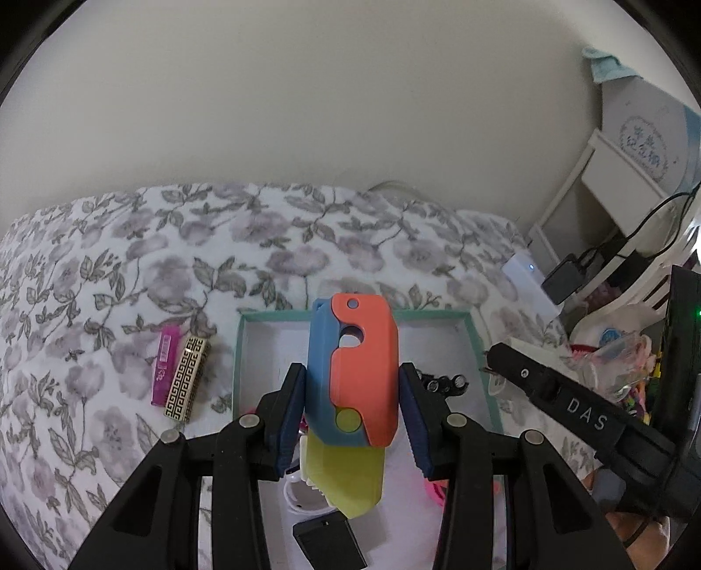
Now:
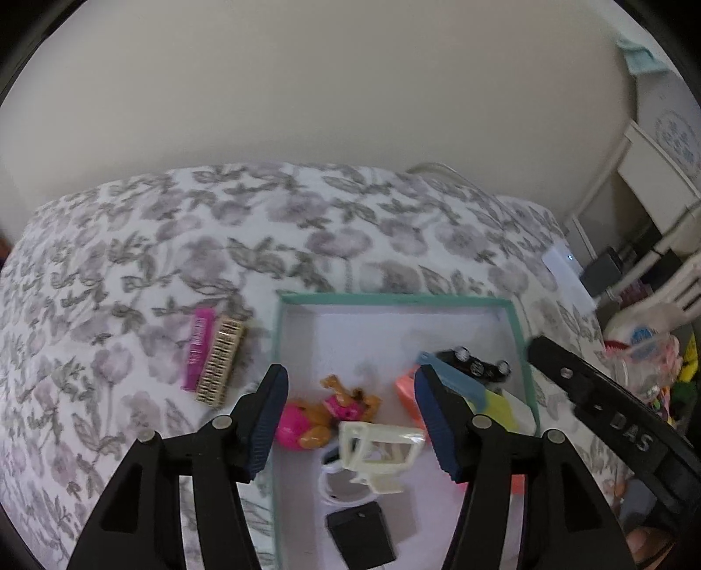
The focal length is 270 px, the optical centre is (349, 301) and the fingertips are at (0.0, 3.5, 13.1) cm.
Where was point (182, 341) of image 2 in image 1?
[151, 358]
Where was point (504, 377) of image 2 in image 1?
[462, 390]
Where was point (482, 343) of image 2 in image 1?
[440, 356]
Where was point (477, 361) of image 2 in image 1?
[432, 378]
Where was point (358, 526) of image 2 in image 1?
[324, 535]
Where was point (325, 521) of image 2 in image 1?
[292, 530]
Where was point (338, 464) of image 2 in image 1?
[298, 474]
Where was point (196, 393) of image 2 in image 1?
[164, 408]
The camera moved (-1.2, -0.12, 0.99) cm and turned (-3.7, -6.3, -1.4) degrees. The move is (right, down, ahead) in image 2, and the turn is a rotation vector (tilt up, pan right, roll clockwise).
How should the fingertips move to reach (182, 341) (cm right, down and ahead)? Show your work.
Same point in image 1: (151, 358)
Lens distortion: too large to triangulate
Depth ≈ 22.5 cm
Right of the camera ≈ -16.3 cm
Down from the camera ≈ 4.0 cm
From the fingertips = (right, down, depth) - fingertips = (-16.3, 4.0, 22.5) - (0.0, 3.5, 13.1) = (-16.3, 0.5, 9.4) cm
Between the fingers? no
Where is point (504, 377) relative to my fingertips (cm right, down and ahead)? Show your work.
Same point in image 1: (462, 390)
Lens distortion: too large to triangulate
Depth ≈ 20.6 cm
Right of the camera ≈ 13.9 cm
Down from the camera ≈ 6.8 cm
From the fingertips = (right, down, depth) - fingertips = (13.9, 6.8, 20.6) - (0.0, 3.5, 13.1) = (13.9, 3.3, 7.5) cm
Between the fingers? no
